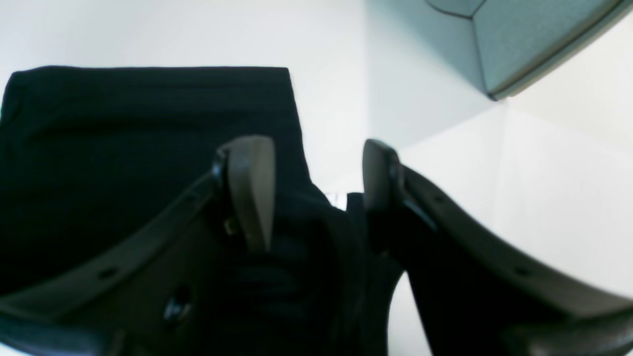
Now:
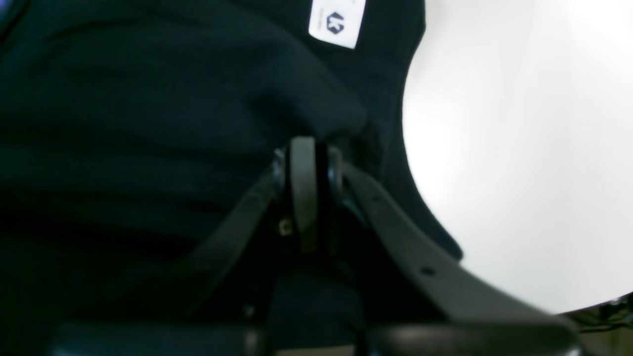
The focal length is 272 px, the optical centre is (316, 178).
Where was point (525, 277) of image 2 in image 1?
out of view
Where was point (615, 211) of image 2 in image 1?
out of view
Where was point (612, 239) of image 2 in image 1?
out of view
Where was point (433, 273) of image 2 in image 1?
on the gripper
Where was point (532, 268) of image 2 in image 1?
out of view
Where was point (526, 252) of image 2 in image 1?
out of view
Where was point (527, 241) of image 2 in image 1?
out of view
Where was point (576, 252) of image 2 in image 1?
out of view
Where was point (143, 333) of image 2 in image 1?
on the gripper
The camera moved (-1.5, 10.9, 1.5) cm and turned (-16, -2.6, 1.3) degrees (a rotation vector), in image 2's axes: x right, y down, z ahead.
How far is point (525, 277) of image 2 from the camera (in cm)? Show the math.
Match in image 1: out of view, so can't triangulate
Depth by eye ≈ 19.7 cm
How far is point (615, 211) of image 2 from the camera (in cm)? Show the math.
Match in image 1: out of view, so can't triangulate
Depth by eye ≈ 21.3 cm
